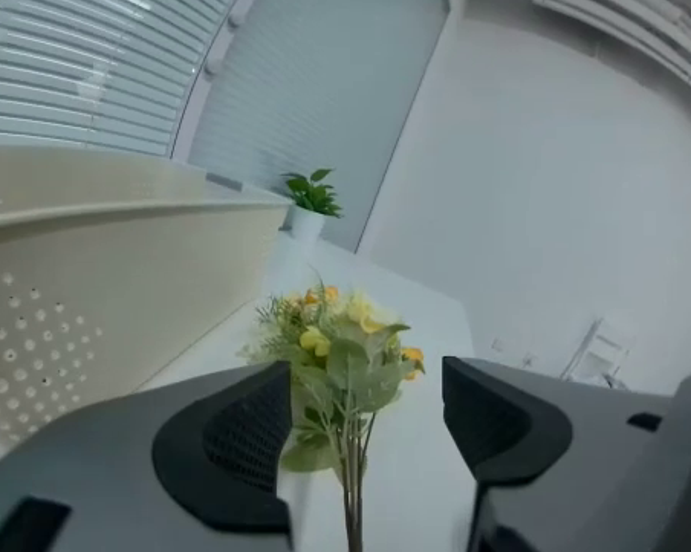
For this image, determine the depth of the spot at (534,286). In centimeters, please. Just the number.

118

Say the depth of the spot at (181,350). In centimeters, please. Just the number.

18

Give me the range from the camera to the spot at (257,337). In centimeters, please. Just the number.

25

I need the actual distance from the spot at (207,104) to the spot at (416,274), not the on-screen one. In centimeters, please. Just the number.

131

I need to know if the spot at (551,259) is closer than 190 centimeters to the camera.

yes

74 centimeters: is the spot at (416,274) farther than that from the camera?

yes

